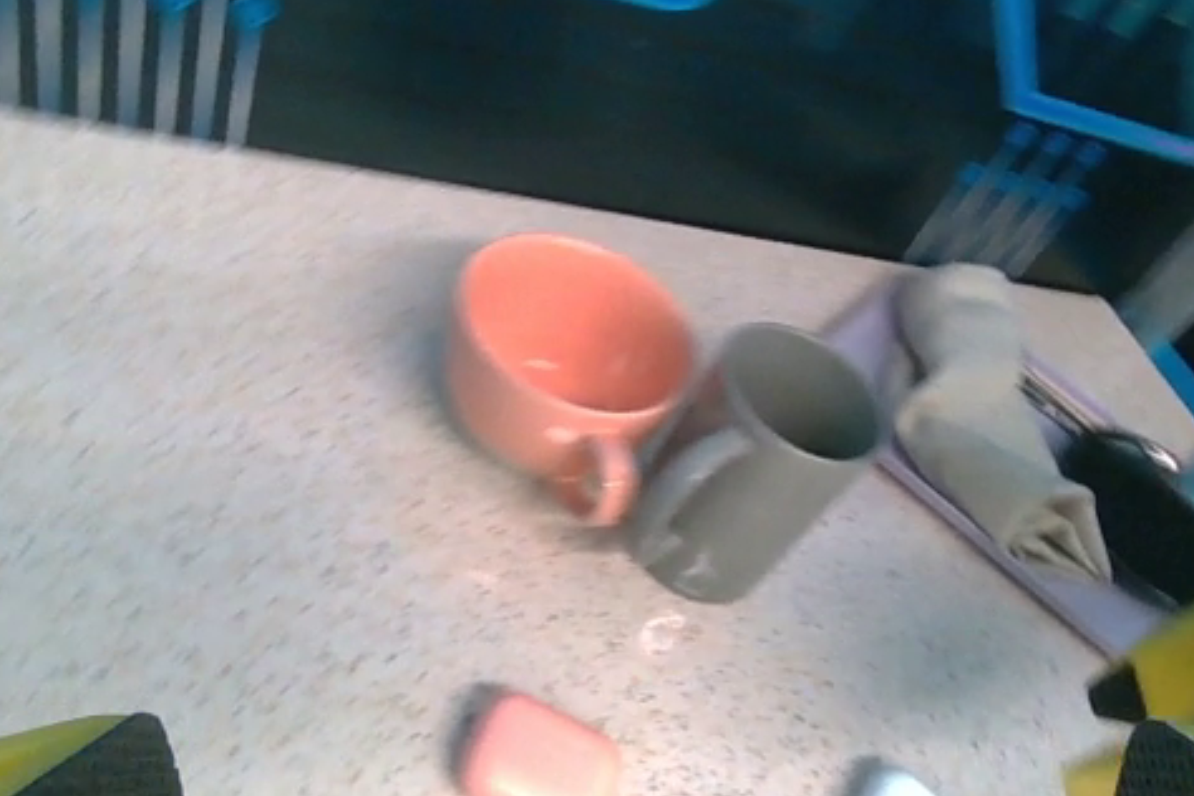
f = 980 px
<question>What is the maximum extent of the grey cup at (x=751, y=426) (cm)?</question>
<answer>approx. 13.1 centimeters</answer>
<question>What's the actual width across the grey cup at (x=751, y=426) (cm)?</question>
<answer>approx. 7.6 centimeters</answer>
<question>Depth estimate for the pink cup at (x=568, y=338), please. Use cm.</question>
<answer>approx. 49.9 centimeters</answer>
